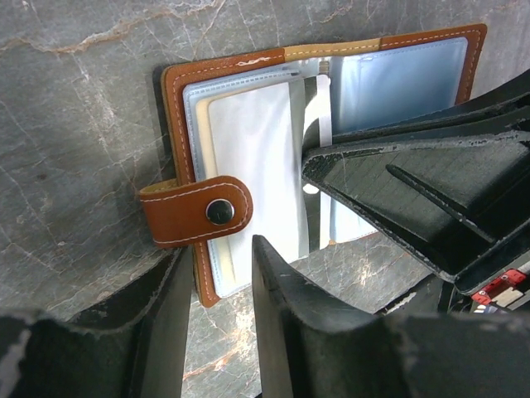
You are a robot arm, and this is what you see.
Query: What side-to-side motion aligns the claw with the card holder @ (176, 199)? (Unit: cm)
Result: left by 1.5 centimeters
